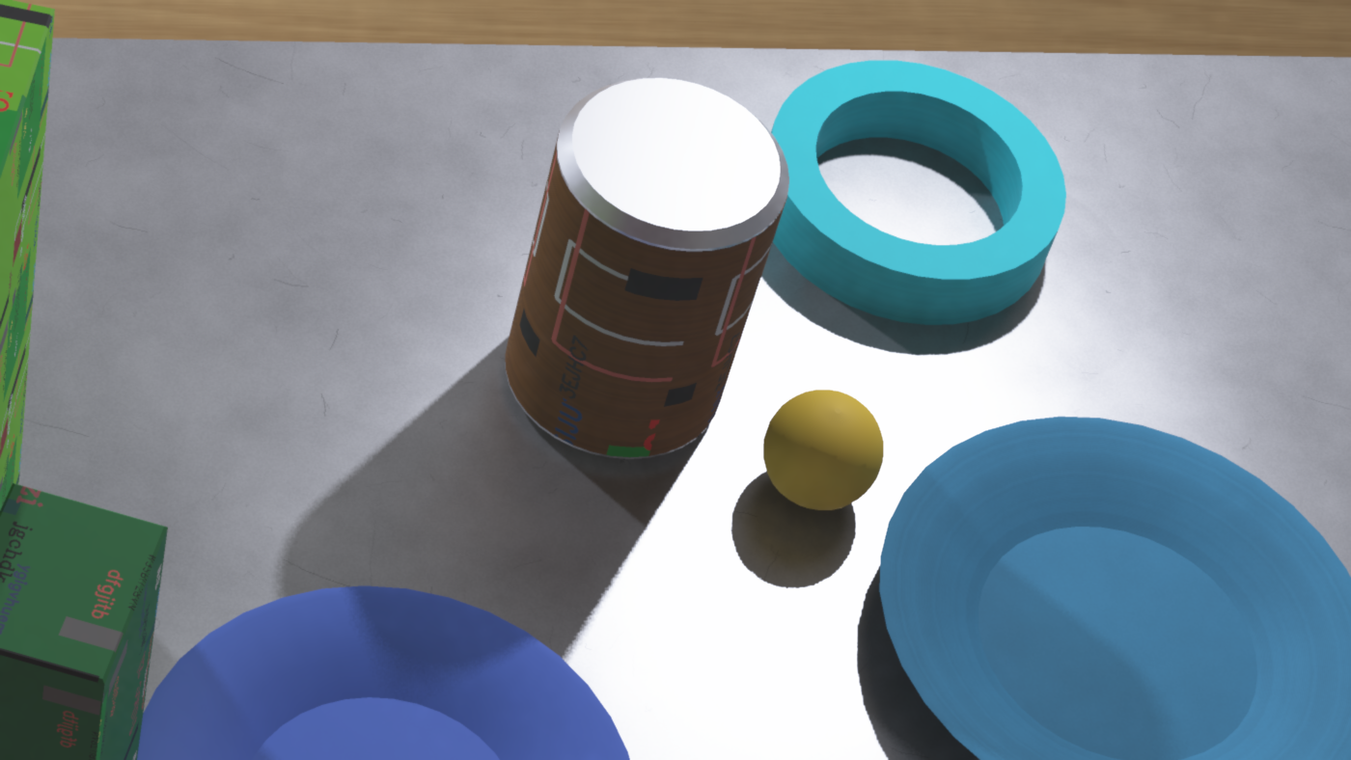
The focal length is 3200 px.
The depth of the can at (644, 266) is thirty-nine inches.
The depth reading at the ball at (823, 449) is forty-one inches.
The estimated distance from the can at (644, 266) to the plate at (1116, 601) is eight inches.
